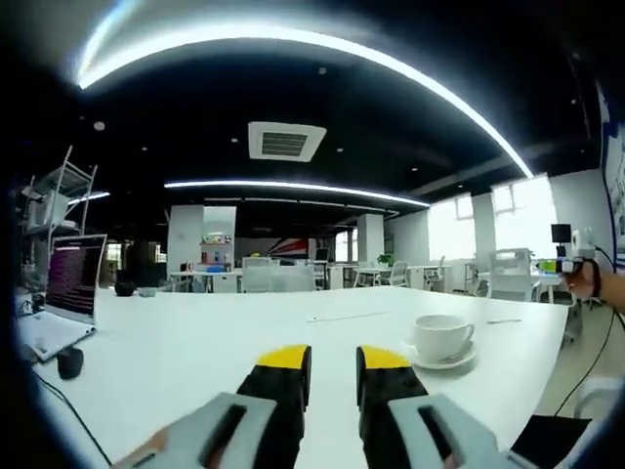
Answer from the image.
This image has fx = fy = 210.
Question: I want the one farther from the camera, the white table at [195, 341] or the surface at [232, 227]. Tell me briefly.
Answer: The surface at [232, 227] is farther.

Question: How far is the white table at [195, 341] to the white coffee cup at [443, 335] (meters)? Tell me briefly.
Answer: 0.49 metres

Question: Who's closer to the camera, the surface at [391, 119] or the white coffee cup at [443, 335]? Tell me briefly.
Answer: That's the white coffee cup at [443, 335].

